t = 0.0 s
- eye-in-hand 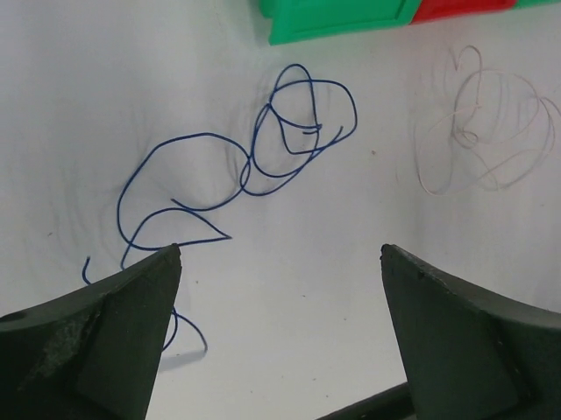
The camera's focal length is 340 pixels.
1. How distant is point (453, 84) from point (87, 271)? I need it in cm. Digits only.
35.8
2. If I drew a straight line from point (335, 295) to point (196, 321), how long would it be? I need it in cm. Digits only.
12.5
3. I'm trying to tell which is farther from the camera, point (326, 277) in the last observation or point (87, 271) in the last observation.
point (326, 277) in the last observation
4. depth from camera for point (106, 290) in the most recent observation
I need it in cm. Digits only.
9.4
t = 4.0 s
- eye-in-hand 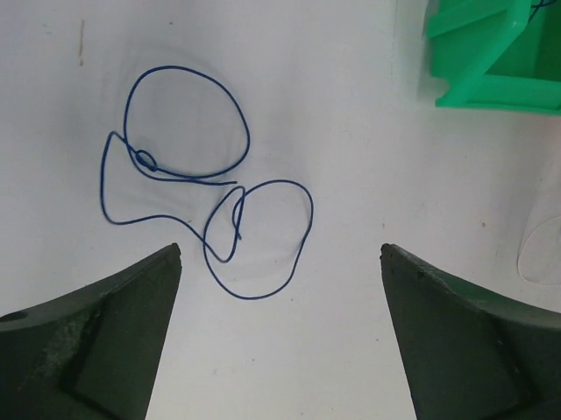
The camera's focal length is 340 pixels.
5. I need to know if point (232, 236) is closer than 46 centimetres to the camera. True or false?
True
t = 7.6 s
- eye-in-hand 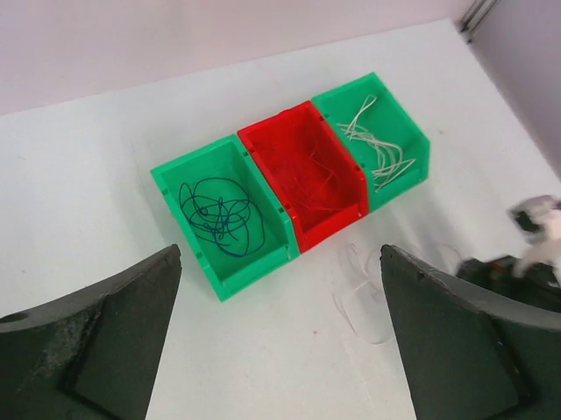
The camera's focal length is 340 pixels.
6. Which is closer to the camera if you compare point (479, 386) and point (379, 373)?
point (479, 386)
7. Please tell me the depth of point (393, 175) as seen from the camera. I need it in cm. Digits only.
53.9
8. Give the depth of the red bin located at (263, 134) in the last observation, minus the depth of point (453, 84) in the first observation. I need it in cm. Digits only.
14.0
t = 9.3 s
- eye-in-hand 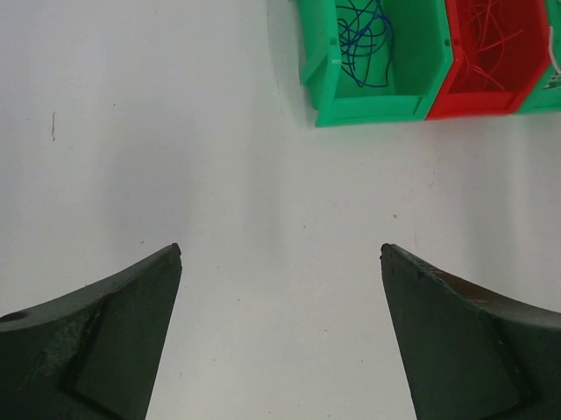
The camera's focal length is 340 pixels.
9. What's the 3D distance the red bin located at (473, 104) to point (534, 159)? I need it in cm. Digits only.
14.3
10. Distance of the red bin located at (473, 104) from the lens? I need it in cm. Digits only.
36.0
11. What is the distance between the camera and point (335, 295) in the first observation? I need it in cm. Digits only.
31.2
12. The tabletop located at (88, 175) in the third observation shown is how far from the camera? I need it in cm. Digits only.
48.2
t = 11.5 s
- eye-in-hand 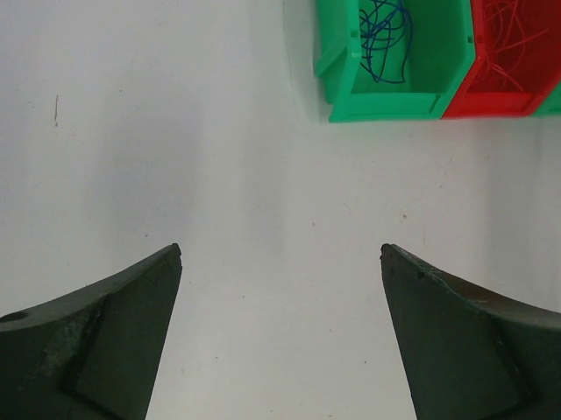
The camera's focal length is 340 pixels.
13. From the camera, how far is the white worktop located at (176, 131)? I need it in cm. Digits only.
30.1
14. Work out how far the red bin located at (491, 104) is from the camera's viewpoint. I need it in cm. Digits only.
34.8
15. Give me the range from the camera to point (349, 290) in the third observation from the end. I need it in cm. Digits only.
48.4
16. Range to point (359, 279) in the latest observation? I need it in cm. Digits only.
34.8
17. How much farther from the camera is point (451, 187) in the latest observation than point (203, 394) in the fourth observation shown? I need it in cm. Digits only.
7.2
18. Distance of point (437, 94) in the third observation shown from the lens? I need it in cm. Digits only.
62.8
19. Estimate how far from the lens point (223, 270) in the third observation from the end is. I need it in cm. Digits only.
46.4
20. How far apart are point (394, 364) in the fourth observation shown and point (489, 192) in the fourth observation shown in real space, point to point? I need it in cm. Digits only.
23.2
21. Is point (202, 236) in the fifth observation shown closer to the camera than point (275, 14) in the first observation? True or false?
False
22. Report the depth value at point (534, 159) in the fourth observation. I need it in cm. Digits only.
42.9
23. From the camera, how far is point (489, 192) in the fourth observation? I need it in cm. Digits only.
40.8
